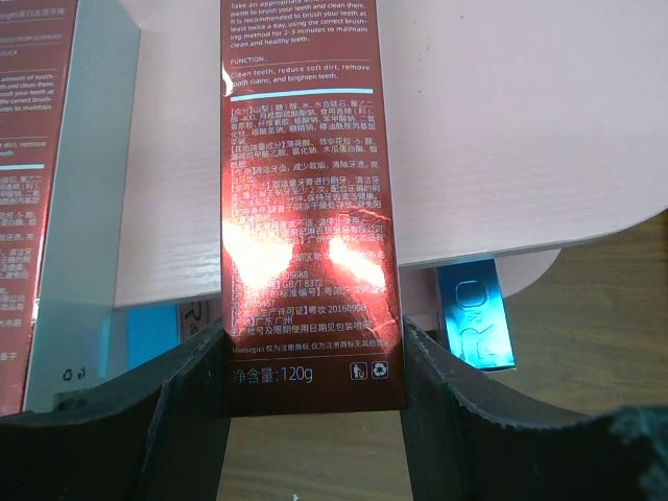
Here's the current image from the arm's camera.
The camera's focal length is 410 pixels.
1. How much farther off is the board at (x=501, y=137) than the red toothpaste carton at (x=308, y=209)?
The depth gap between the red toothpaste carton at (x=308, y=209) and the farther board at (x=501, y=137) is 41 millimetres.
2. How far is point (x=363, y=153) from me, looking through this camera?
The estimated depth of point (x=363, y=153) from the camera is 130 millimetres.
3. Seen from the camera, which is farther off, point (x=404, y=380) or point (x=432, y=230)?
Of point (x=404, y=380) and point (x=432, y=230), the one with the larger depth is point (x=432, y=230).
